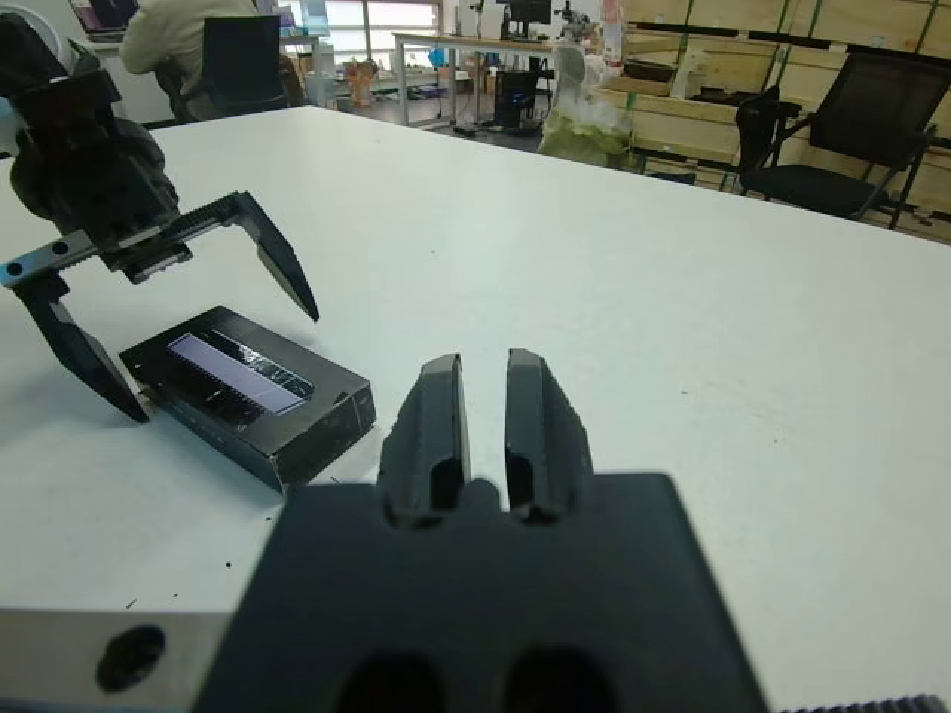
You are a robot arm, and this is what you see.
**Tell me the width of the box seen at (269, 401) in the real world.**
About 6 cm, judging by the image.

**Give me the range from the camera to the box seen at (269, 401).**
Maybe 19 cm.

